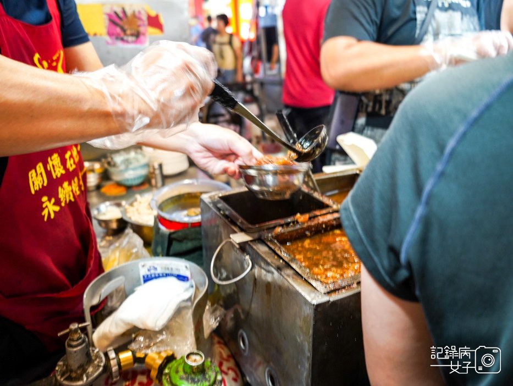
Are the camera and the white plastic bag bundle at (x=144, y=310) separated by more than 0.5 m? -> yes
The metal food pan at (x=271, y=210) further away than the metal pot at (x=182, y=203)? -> no
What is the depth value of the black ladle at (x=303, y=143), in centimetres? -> approx. 88.1 cm
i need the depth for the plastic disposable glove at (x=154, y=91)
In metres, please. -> approx. 0.572 m
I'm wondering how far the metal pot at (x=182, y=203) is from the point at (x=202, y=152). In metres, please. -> approx. 0.243 m
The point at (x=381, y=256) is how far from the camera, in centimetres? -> approx. 43.6 cm
